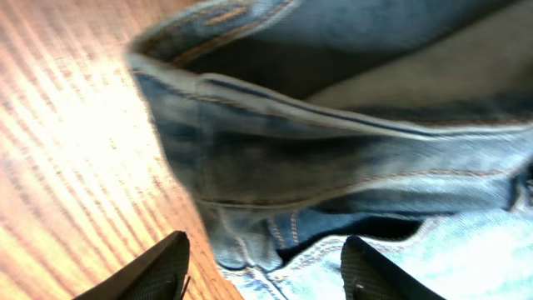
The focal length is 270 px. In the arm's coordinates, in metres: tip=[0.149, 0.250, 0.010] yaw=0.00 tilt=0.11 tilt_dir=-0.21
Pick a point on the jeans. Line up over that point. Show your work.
Jeans: pixel (341, 107)
Where the gripper would land: (261, 219)
Gap right in the picture: about 0.027 m
Gap up in the picture: about 0.045 m
Picture right, in the arm's axes = (cos(yaw), sin(yaw)) = (cos(0.00), sin(0.00)) = (1.000, 0.000)
Picture up, in the arm's axes = (-sin(yaw), cos(yaw)) = (0.000, 1.000)
Move = gap right * picture right + gap up * picture up = 0.027 * (1.000, 0.000) + 0.045 * (0.000, 1.000) = (0.027, 0.045) m
New position = tip + move = (0.149, 0.250) + (0.027, 0.045) = (0.176, 0.295) m
Length of the move = sqrt(0.027^2 + 0.045^2) = 0.052 m
Lined up before the move (within 0.02 m)? 0.052 >= 0.02, so no
